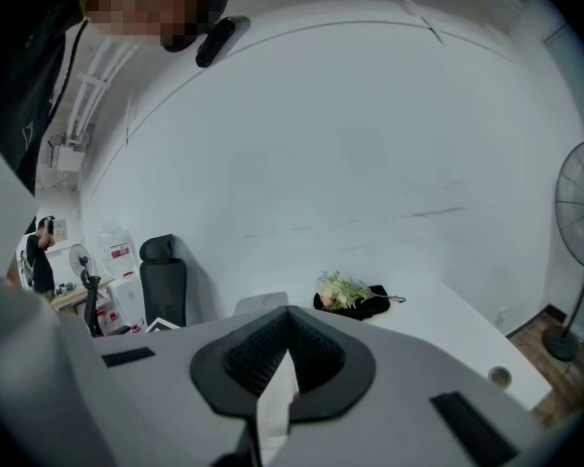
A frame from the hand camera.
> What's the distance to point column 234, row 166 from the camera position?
~66.0 cm.
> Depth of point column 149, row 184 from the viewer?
~84.2 cm.
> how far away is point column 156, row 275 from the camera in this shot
~78.0 cm.
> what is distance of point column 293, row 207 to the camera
~62.5 cm.
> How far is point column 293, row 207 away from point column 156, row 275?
~98.2 cm.
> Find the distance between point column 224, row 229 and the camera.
~72.5 cm.
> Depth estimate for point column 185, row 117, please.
~68.6 cm.
